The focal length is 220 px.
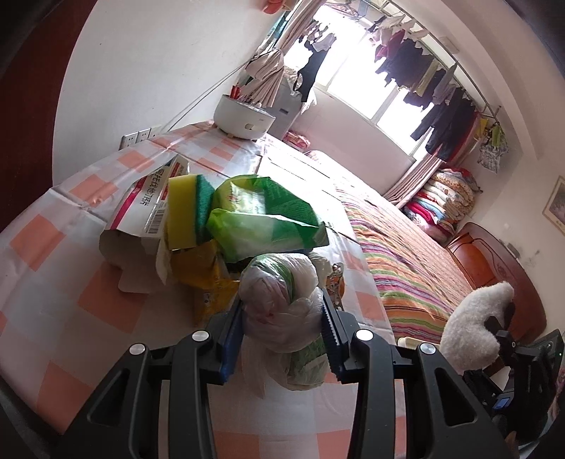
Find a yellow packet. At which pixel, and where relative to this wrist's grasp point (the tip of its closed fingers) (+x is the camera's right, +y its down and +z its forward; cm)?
(205,279), offset (-6.1, -0.3, 3.3)

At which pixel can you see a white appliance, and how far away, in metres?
(244, 118), 0.616 metres

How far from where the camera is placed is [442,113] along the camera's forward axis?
5.538 feet

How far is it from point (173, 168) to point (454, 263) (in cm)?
257.9

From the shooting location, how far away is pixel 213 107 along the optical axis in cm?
122.7

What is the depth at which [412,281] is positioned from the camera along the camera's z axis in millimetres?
543

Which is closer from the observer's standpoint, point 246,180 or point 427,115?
point 246,180

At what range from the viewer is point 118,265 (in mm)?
157

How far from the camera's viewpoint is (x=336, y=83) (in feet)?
7.05

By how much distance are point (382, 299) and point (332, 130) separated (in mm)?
2610

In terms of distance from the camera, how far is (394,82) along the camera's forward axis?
6.533 ft

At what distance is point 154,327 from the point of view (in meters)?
0.14

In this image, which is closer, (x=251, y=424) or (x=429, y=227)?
(x=251, y=424)

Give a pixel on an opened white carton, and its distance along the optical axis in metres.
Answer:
(141, 208), 0.167 metres

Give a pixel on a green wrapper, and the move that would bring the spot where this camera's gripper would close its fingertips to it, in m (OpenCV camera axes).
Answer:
[268, 215], offset (-0.011, -0.054, 0.044)

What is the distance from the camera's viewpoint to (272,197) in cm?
21.8

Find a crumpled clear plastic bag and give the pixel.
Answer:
[283, 297]

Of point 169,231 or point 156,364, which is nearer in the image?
point 156,364

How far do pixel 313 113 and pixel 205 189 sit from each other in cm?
271.7

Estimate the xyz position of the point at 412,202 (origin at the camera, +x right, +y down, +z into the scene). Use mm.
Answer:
(1824, -528, 2625)

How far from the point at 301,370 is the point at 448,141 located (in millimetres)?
2967

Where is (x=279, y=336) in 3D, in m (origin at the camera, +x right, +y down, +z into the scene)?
(-0.001, 0.047, 0.097)

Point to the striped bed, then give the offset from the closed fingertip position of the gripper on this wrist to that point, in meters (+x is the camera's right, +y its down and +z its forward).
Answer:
(399, 258), offset (0.372, 0.024, 0.486)
